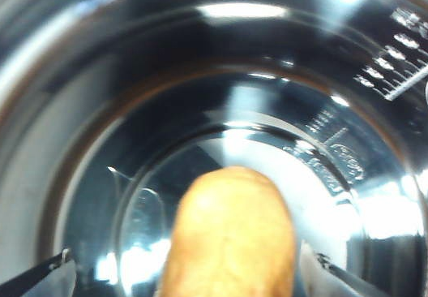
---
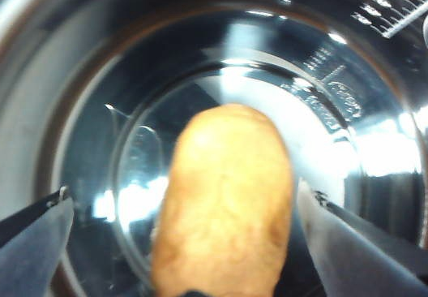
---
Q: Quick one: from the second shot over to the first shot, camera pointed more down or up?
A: up
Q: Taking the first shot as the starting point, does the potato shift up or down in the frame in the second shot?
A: up
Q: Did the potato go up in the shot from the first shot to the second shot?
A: yes
